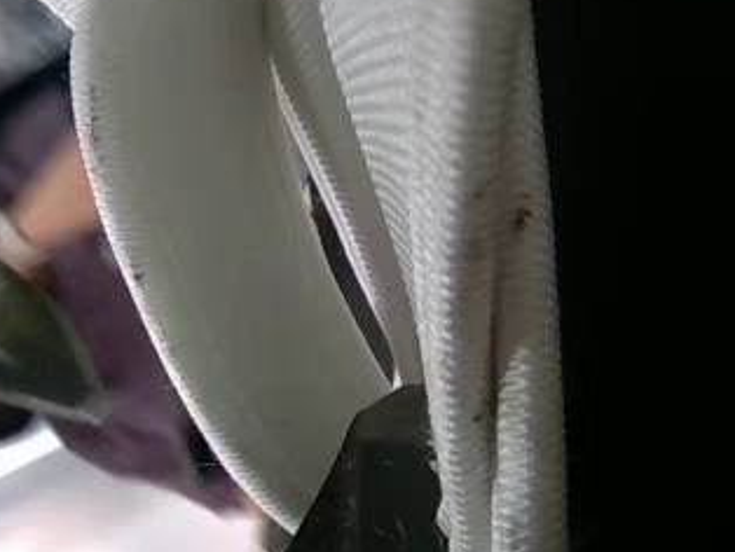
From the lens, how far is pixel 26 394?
197mm

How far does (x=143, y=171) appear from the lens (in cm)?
9.5

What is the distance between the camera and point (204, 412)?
0.098 meters

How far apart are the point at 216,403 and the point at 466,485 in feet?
0.144

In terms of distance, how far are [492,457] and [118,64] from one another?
0.059 meters

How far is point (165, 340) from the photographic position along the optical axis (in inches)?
3.74

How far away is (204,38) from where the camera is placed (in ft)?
0.340

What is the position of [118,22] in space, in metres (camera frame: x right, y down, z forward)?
(-0.026, -0.026, 0.096)

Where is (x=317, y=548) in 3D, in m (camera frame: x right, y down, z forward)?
(-0.003, 0.019, 0.062)

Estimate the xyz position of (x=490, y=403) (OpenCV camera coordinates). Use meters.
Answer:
(0.008, 0.008, 0.060)

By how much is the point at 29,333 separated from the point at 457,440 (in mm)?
154

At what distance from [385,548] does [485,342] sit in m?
0.015

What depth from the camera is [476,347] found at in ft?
0.192

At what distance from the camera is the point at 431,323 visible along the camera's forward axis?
0.060 m

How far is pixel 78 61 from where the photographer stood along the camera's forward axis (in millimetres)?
93

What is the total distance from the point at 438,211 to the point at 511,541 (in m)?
0.022

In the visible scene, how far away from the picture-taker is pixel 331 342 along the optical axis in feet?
0.352
